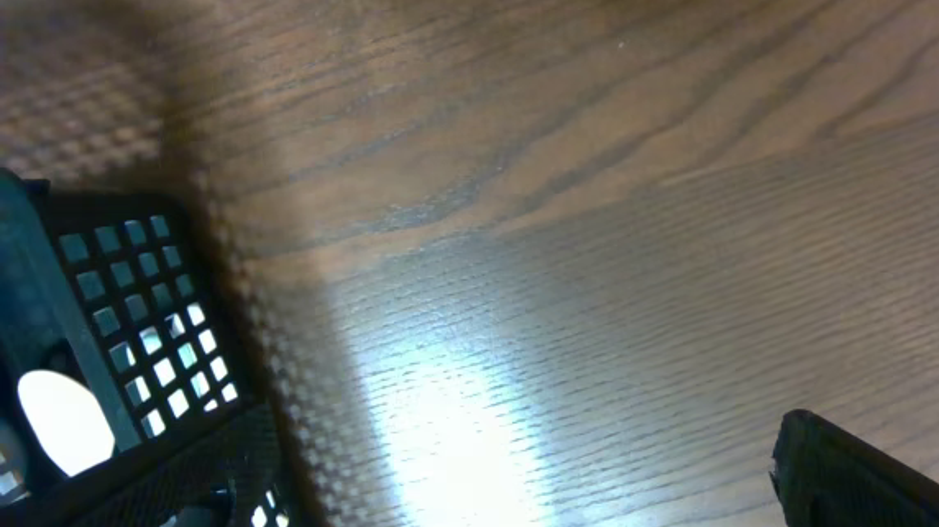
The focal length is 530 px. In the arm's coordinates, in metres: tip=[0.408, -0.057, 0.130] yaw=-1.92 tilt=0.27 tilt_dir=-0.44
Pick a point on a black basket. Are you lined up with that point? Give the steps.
Black basket: at (115, 320)
Spot straight below the gripper: (514, 277)
Offset right in the picture ≈ -0.127 m
Offset up in the picture ≈ -0.001 m
Picture right, in the arm's axes = (cos(yaw), sin(yaw)) = (cos(-1.92), sin(-1.92)) = (-0.342, -0.940)
Picture up, in the arm's axes = (-sin(yaw), cos(yaw)) = (0.940, -0.342)
Move = offset right × picture right + offset up × picture up = -0.127 × (-0.342, -0.940) + (-0.001) × (0.940, -0.342) = (0.042, 0.120) m
New position = tip + move = (0.408, -0.057) + (0.042, 0.120) = (0.450, 0.063) m
Distance to move = √(0.042² + 0.120²) = 0.127 m
Lined up (within 0.02 m)? 0.127 ≥ 0.02, so no
